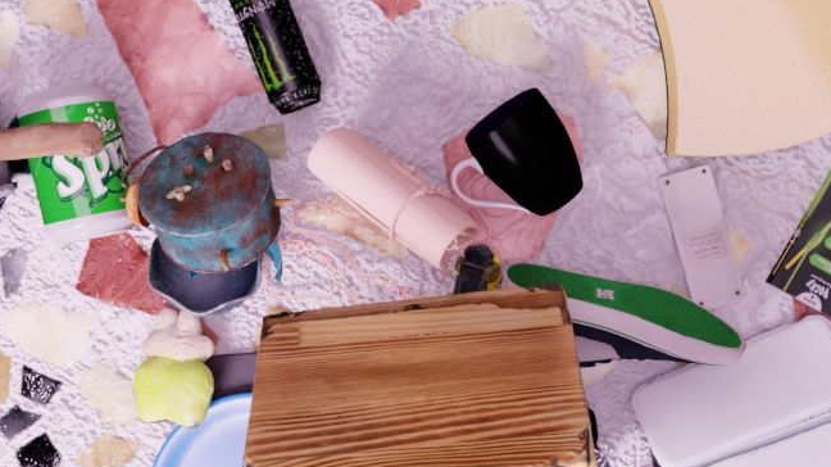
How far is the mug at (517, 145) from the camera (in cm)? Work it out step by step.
Edges: (494, 109), (564, 206)
Real size ≈ 11.1 cm
Size in the image = √((564 − 494)² + (206 − 109)²) = 120 px
Focal length ≈ 1180 px
Depth = focal length × real size / size in the image = 1180 × 11.1 / 120 = 109.2 cm
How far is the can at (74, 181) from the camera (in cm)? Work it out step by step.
Edges: (61, 88), (94, 237)
Real size ≈ 14.4 cm
Size in the image = √((94 − 61)² + (237 − 88)²) = 153 px
Depth = focal length × real size / size in the image = 1180 × 14.4 / 153 = 111.1 cm
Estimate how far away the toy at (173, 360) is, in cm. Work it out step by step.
Edges: (173, 309), (173, 422)
Real size ≈ 11.0 cm
Size in the image = 422 − 309 = 113 px
Depth = focal length × real size / size in the image = 1180 × 11.0 / 113 = 114.9 cm
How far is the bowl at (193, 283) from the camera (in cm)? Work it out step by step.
Edges: (147, 268), (255, 290)
Real size ≈ 10.5 cm
Size in the image = √((255 − 147)² + (290 − 268)²) = 110 px
Depth = focal length × real size / size in the image = 1180 × 10.5 / 110 = 112.6 cm
